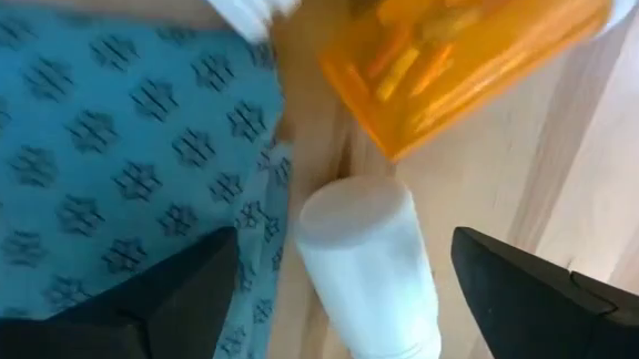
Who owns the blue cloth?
I can't tell who owns it from the picture.
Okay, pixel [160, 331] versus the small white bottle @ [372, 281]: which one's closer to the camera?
Pixel [160, 331].
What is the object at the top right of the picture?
A translucent orange pill bottle
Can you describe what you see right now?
Between two black gripper fingers, a white bottle-like object lies on a light wooden surface, with an orange translucent container above it and a blue patterned cloth on the left.
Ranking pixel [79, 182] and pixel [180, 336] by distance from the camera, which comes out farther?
Pixel [79, 182].
